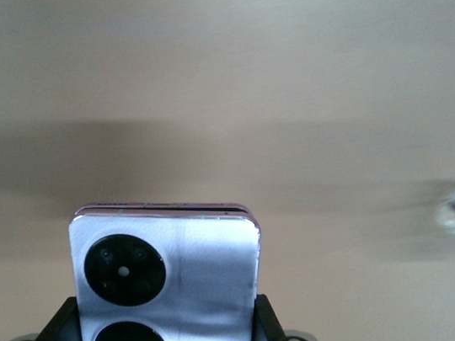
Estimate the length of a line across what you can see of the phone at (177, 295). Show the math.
Physical size ≈ 7.1 cm
Edge pixels: (77, 295), (255, 295)
Size in pixels = 255 - 77 = 178 px
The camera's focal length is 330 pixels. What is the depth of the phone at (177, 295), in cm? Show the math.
Distance from the camera = focal length × physical size / size in pixels = 330 × 7.1 / 178 = 13.2 cm
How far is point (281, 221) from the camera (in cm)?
30.8
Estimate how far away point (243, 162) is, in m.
0.273
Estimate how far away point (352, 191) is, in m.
0.294
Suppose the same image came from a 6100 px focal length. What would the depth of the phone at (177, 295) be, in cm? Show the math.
Distance from the camera = focal length × physical size / size in pixels = 6100 × 7.1 / 178 = 243.3 cm
